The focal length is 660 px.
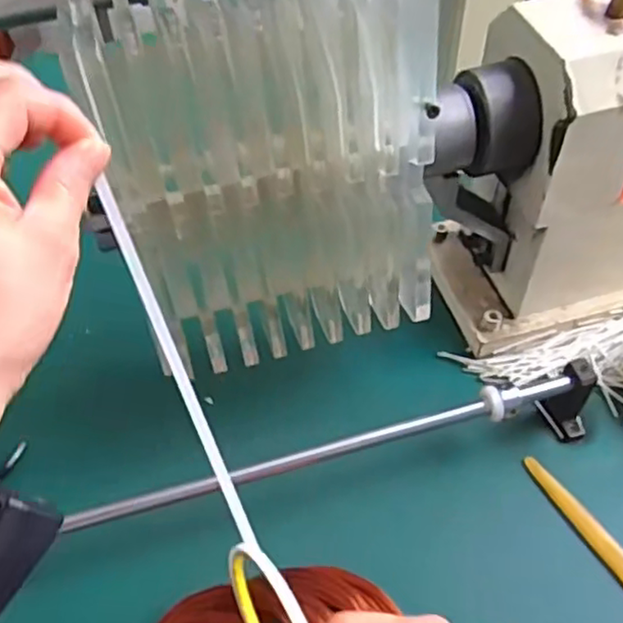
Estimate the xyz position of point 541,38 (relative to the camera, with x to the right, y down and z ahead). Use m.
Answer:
(0.126, -0.146, 0.389)

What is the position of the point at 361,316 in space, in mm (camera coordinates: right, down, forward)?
(31, 5, 419)

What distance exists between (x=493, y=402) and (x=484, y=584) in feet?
0.408

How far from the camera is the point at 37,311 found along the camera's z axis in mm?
231

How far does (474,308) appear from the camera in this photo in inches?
20.37

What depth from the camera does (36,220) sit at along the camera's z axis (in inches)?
9.32

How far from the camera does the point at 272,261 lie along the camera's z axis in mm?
394

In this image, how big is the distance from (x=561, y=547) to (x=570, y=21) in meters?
0.309

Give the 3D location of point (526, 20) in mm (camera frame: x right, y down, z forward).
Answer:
(121, -160, 400)

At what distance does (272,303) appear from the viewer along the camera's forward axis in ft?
1.329

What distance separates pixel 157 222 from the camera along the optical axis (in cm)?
35.7

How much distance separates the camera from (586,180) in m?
0.417

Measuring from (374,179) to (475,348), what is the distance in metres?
0.187

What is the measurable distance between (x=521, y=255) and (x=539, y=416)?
11.5cm

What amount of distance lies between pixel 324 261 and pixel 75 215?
6.87 inches

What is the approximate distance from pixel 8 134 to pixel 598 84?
30.2 cm

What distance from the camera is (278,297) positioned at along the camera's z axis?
1.326ft

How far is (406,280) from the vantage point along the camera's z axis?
41.1 centimetres
